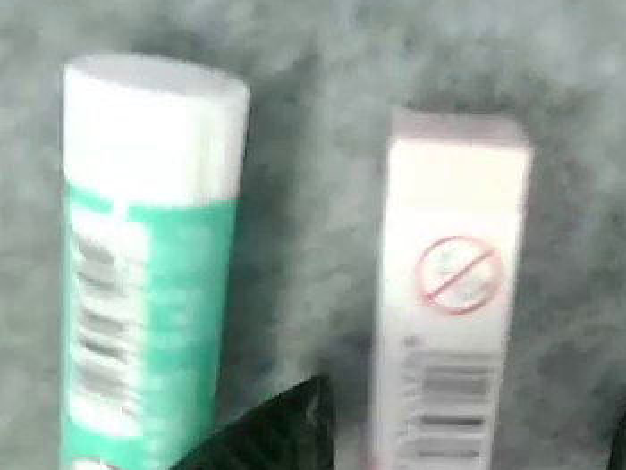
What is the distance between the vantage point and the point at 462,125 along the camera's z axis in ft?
0.314

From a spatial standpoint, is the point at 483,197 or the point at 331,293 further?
the point at 331,293

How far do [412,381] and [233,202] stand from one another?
31 millimetres

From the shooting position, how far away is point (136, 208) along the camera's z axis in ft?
0.299

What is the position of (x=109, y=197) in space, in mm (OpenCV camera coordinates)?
(-22, -4, 92)

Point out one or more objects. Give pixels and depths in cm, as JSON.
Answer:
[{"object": "pale pink eraser", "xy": [446, 331], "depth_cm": 9.5}]

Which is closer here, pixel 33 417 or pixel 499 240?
pixel 499 240

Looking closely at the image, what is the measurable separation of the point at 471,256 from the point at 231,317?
0.038 m

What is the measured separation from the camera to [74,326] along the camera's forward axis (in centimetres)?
9.9

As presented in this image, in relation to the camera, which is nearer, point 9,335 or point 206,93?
point 206,93

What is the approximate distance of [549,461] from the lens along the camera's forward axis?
11.7 centimetres

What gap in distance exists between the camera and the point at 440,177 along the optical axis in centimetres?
8.9

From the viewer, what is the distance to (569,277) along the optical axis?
10.7 cm

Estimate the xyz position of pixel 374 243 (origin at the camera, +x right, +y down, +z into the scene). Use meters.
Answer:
(0.008, 0.001, 0.109)

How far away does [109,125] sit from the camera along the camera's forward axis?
0.295 feet

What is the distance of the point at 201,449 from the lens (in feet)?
0.335

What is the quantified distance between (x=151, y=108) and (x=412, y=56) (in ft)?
0.106
